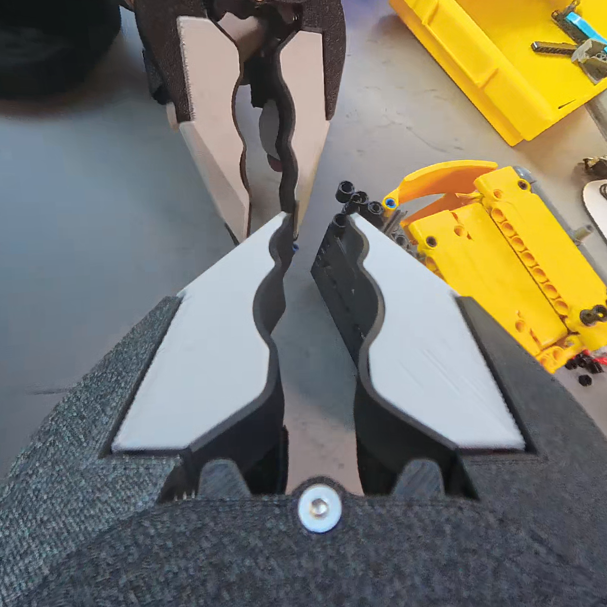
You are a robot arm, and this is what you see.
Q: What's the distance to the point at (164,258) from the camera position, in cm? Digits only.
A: 21.7
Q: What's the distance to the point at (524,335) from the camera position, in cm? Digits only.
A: 16.0
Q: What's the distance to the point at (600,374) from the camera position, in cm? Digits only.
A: 27.4
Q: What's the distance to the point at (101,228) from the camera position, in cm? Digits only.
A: 21.3
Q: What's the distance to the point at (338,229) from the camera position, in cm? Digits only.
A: 16.9
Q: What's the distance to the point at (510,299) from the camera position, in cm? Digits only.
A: 16.5
